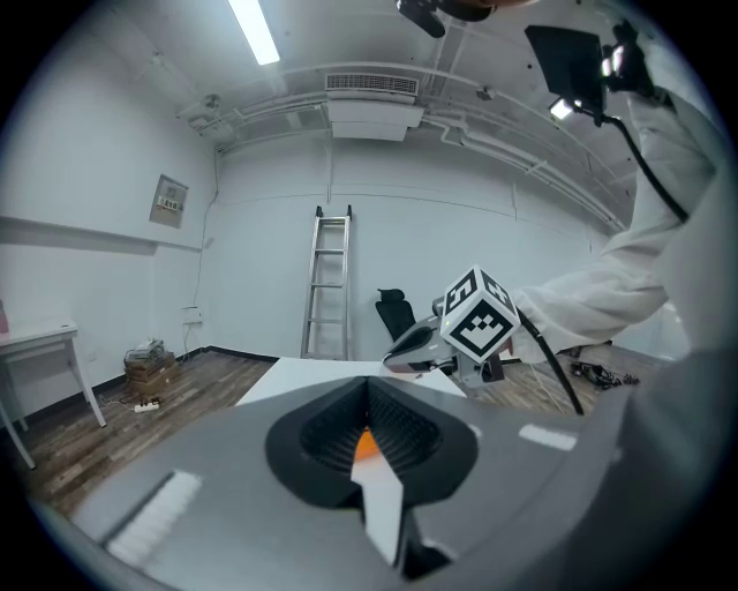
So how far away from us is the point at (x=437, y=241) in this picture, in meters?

1.78 m

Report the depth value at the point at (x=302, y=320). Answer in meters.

1.82 m

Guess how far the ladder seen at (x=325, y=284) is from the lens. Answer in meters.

1.64 m

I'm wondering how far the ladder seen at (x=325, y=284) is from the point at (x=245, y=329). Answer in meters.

1.19 m

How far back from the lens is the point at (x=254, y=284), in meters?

1.78 m

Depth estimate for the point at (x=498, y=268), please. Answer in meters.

1.80 m

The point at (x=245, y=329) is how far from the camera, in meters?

1.82 m

